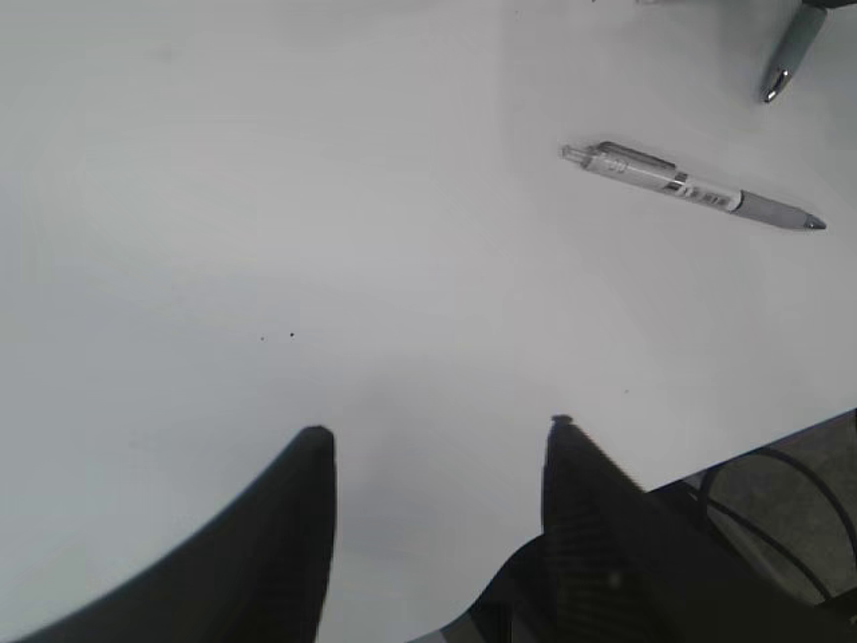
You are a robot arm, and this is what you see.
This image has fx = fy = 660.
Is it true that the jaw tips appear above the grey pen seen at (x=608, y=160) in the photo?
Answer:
no
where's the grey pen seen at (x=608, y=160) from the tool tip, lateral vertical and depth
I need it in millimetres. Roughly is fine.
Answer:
82 mm right, 22 mm up and 216 mm forward
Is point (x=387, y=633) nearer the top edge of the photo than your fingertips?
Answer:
no
